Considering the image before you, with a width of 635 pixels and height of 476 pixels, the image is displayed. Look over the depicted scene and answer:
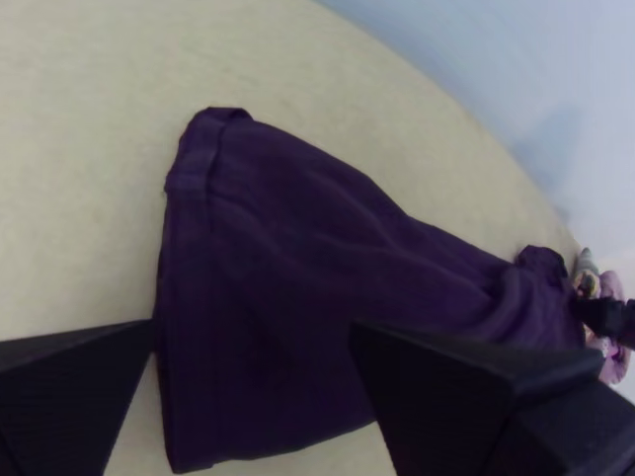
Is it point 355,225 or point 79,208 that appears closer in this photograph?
point 79,208

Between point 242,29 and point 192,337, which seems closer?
point 192,337

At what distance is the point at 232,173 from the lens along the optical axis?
0.163 m

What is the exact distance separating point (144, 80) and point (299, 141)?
0.325 ft

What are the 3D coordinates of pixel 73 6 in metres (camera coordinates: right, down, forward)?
(-0.154, -0.163, 0.146)

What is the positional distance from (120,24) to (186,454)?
0.843 feet

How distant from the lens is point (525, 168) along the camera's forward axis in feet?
1.688

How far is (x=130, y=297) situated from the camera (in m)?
0.139

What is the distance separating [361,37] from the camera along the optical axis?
0.296 meters

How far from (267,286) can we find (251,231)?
27 mm

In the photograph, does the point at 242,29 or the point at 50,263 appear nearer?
the point at 50,263

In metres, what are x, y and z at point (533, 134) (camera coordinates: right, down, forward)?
(0.347, -0.157, 0.439)

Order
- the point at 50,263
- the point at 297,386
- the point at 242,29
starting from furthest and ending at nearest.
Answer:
the point at 242,29, the point at 297,386, the point at 50,263

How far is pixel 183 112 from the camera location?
175 millimetres

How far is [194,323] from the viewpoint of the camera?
0.140m

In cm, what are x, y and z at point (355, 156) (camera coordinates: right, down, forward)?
(2.8, -5.8, 24.0)

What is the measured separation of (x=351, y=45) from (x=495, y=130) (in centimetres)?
29.1

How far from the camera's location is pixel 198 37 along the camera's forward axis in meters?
0.194

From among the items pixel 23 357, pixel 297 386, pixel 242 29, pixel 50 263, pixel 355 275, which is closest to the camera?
pixel 23 357

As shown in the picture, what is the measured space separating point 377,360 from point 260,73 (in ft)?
0.649

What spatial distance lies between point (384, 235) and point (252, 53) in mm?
154

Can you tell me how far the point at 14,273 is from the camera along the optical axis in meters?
0.109

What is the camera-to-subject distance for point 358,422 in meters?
0.172
